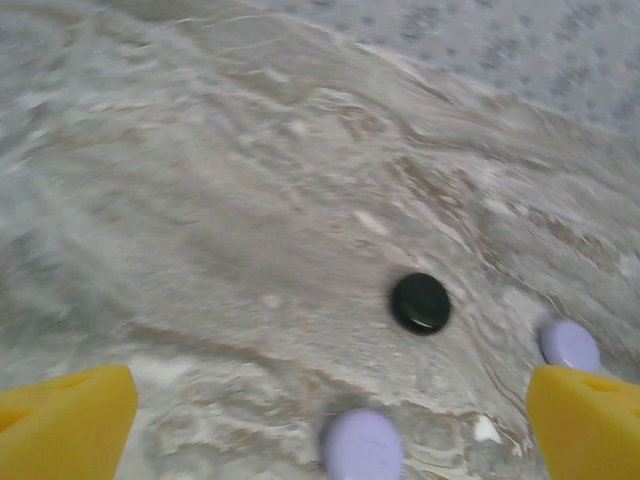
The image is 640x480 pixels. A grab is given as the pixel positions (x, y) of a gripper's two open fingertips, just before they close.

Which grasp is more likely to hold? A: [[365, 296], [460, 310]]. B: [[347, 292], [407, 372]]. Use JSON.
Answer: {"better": "A", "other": "misses"}

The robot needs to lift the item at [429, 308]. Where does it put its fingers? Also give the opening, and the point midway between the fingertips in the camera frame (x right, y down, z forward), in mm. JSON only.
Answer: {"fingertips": [[390, 270], [441, 347]], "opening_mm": 69, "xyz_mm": [75, 52, 302]}

